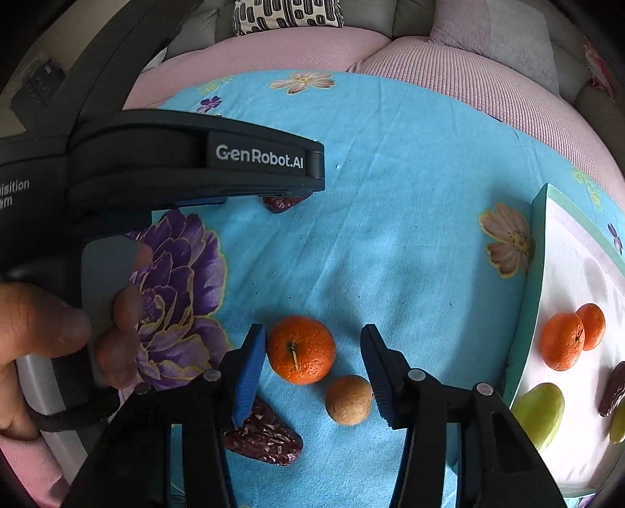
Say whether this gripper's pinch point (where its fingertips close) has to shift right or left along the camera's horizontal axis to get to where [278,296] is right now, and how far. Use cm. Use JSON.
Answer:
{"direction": "left", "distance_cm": 2.1}

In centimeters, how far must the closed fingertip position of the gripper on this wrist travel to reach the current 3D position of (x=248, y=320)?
4.1

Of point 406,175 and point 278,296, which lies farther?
point 406,175

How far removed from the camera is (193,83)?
1.294ft

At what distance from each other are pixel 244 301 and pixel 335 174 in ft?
0.385

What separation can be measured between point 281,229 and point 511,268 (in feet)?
0.563

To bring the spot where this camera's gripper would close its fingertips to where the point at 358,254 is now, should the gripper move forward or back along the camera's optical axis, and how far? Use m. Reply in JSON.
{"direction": "forward", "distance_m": 0.019}

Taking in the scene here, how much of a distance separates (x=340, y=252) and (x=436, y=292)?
66 mm

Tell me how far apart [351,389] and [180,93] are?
0.518 m

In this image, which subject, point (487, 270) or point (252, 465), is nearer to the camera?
point (252, 465)

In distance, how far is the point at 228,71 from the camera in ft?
1.187

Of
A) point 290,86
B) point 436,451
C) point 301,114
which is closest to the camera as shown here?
point 436,451

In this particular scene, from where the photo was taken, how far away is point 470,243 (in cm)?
14.1

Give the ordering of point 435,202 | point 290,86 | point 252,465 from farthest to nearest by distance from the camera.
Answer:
point 290,86, point 435,202, point 252,465

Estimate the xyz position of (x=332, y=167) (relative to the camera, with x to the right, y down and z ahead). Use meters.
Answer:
(0.017, -0.081, 0.181)

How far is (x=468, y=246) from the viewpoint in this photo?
0.140m

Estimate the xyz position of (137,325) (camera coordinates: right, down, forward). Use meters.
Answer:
(-0.135, 0.044, 0.147)

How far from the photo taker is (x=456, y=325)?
12.2 centimetres

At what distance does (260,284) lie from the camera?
0.485ft

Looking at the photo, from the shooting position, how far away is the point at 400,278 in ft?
0.456

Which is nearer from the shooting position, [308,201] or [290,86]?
[308,201]

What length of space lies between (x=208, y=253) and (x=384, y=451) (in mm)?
173

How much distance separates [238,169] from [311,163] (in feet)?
0.111

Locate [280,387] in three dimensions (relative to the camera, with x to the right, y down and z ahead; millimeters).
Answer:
(-18, 67, 123)

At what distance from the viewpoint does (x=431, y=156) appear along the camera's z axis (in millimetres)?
175

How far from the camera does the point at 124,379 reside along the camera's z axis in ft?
0.215

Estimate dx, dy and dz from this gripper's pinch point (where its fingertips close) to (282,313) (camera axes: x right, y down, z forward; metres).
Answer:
(-0.018, -0.010, 0.009)
